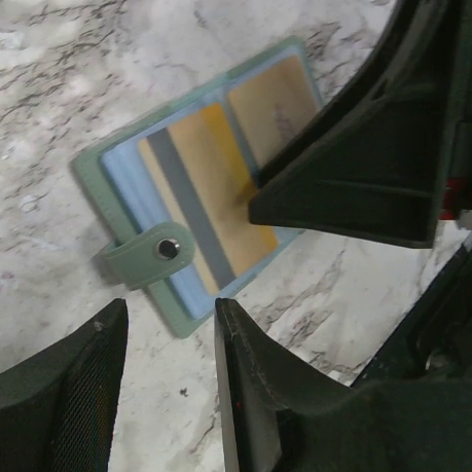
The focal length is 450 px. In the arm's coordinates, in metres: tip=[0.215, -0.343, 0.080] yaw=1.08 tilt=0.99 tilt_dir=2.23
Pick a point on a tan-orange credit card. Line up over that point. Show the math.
Tan-orange credit card: at (270, 102)
Spot straight below the gripper: (96, 291)
Gap right in the picture ≈ 0.095 m
Gap up in the picture ≈ 0.101 m
Picture right, in the arm's axes = (cos(yaw), sin(yaw)) = (cos(1.08), sin(1.08)) = (0.471, 0.882)
Picture up, in the arm's axes = (-sin(yaw), cos(yaw)) = (-0.882, 0.471)
Move = gap right × picture right + gap up × picture up = 0.095 × (0.471, 0.882) + 0.101 × (-0.882, 0.471) = (-0.044, 0.131) m
New position = tip + move = (0.215, -0.343) + (-0.044, 0.131) = (0.171, -0.212) m
Length of the move = √((-0.044)² + 0.131²) = 0.138 m
Lined up to begin with (within 0.02 m)? 0.138 ≥ 0.02, so no
